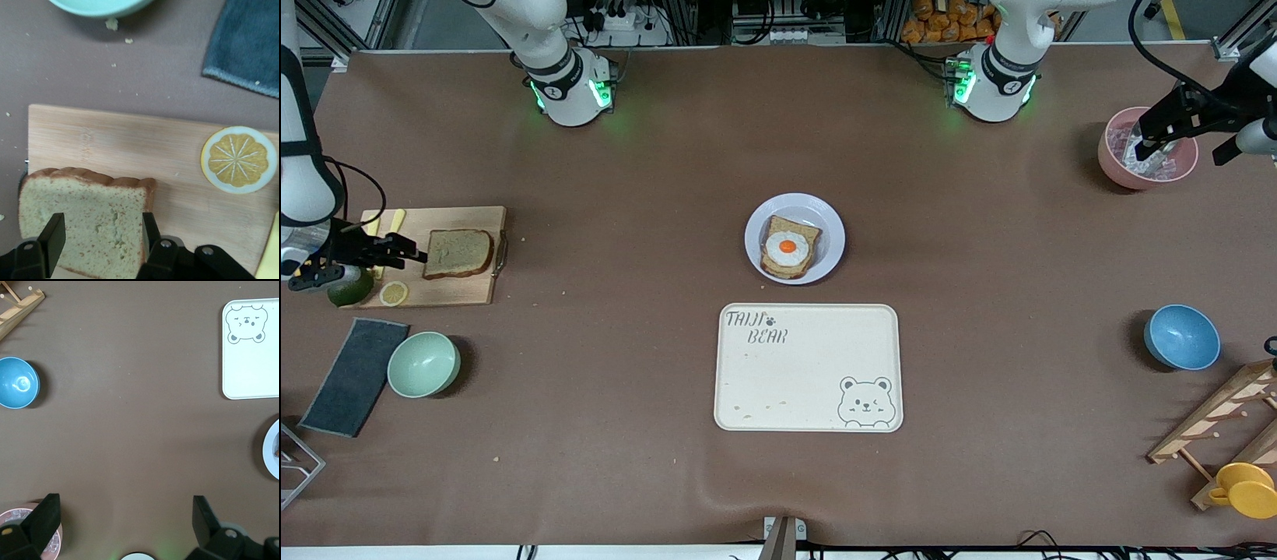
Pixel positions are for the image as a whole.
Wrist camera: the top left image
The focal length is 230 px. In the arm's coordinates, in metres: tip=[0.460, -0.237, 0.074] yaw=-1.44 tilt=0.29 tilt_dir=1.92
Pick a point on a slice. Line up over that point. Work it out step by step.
Slice: pixel (85, 218)
Going straight down, the gripper lands at: (120, 195)
Gap right in the image ≈ -0.036 m
Gap up in the image ≈ -0.030 m
Image right, in the arm's axes = (cos(yaw), sin(yaw)) = (cos(-1.44), sin(-1.44)) = (0.130, -0.991)
Image up, in the arm's axes = (-sin(yaw), cos(yaw)) = (0.991, 0.130)
Move = gap right × image right + gap up × image up = -0.036 × (0.130, -0.991) + (-0.030) × (0.991, 0.130) = (-0.034, 0.032) m
Goal = tip + move = (0.460, -0.237) + (-0.034, 0.032) = (0.426, -0.205) m
Distance to move = √((-0.034)² + 0.032²) = 0.047 m
Lined up already (within 0.02 m)? 0.047 ≥ 0.02, so no
